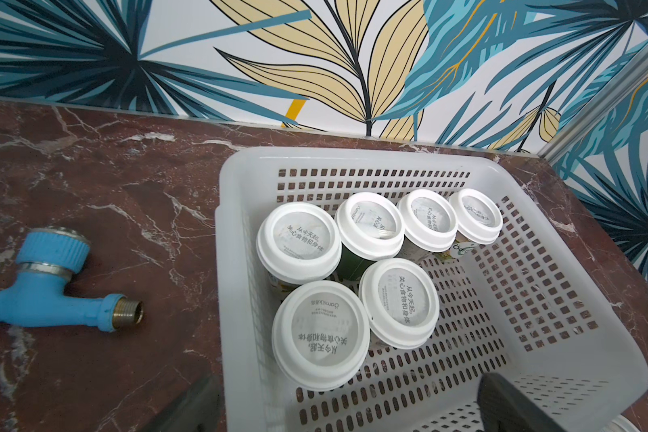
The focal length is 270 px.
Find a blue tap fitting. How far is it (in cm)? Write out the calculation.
Location: (46, 293)
Endpoints: (43, 228), (52, 326)
Size in pixels = sqrt((52 - 43)^2 + (326 - 228)^2) = 98 px
Real size: about 7.2 cm
Depth = focal length * real size / size in pixels = 270 * 7.2 / 98 = 19.8 cm
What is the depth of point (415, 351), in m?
0.290
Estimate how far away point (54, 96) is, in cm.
34.1
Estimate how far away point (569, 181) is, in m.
0.700
